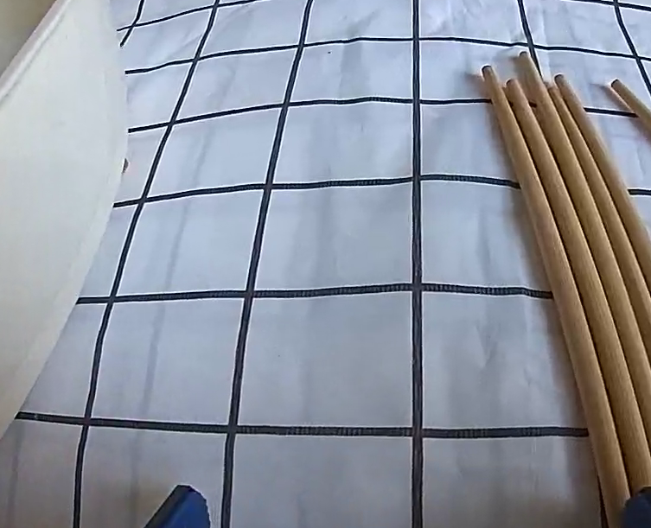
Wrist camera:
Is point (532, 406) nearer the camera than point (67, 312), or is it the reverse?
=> point (532, 406)
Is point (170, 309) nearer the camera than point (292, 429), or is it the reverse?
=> point (292, 429)
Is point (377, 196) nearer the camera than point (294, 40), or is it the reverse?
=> point (377, 196)
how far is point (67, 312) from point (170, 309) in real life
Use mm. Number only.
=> 33
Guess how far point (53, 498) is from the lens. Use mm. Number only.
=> 127
